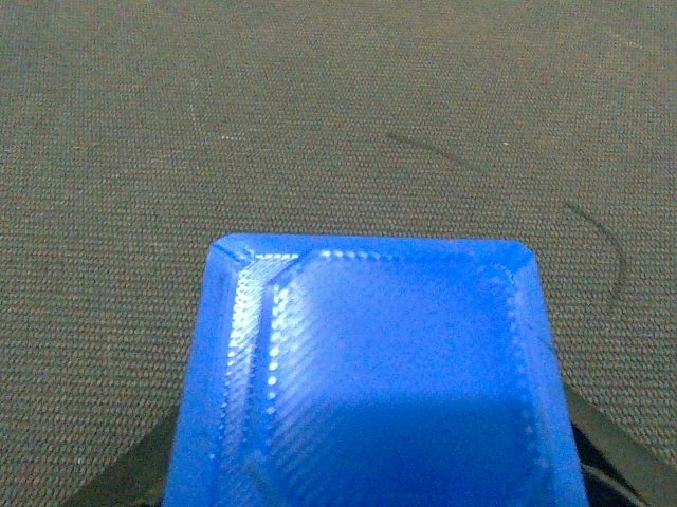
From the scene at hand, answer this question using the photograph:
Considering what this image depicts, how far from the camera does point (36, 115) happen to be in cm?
16.3

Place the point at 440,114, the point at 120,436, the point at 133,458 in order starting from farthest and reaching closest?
the point at 440,114
the point at 120,436
the point at 133,458

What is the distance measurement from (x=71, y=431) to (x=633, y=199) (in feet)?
0.620

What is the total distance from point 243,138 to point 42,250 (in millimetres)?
76

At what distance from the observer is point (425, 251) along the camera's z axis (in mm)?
68

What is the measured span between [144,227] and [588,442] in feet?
0.436

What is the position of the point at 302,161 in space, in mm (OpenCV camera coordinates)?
(-17, -37, 154)

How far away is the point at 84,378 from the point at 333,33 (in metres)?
0.171

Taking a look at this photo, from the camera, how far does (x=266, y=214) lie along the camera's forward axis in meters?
0.143

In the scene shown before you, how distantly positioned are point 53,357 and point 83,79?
0.120 m

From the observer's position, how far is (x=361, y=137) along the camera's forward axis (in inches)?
6.33

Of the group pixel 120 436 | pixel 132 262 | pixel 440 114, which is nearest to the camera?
pixel 120 436

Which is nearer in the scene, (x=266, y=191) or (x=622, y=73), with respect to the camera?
(x=266, y=191)

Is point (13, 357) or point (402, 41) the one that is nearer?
point (13, 357)

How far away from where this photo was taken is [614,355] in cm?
12.2

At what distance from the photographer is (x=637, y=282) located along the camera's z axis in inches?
5.27

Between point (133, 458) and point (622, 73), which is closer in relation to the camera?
point (133, 458)

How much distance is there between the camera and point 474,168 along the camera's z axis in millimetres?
155

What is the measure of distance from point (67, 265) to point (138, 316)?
31mm

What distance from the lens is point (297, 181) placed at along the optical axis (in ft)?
0.490

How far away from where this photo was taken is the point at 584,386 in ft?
0.387

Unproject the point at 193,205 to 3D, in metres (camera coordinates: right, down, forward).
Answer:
(-0.052, -0.020, 0.144)

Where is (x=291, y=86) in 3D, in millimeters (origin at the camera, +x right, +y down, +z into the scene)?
(-23, -73, 175)
